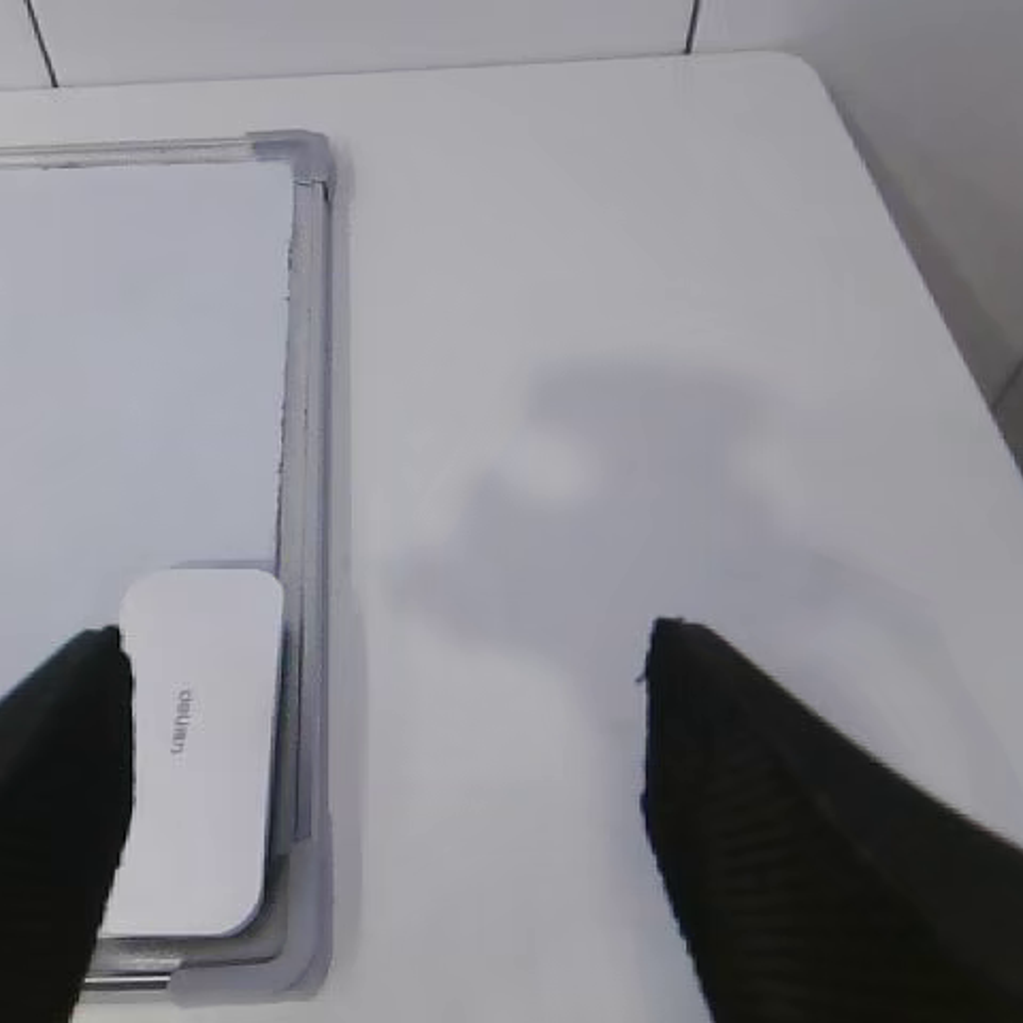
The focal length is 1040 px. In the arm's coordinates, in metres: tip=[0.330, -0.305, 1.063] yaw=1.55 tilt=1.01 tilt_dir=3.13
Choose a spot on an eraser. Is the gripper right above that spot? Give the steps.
Eraser: at (203, 753)
Where the gripper would land: (390, 1005)
Gap right in the image: about -0.063 m
Gap up in the image: about 0.074 m
Image right, in the arm's axes = (cos(yaw), sin(yaw)) = (cos(1.55), sin(1.55)) = (0.021, 1.000)
Image up, in the arm's axes = (-sin(yaw), cos(yaw)) = (-1.000, 0.021)
Move = gap right * image right + gap up * image up = -0.063 * (0.021, 1.000) + 0.074 * (-1.000, 0.021) = (-0.075, -0.061) m
Target = tip + move = (0.330, -0.305) + (-0.075, -0.061) = (0.255, -0.366) m
Distance to move = sqrt((-0.075)^2 + (-0.061)^2) = 0.097 m
Lined up (within 0.02 m)? 0.097 >= 0.02, so no
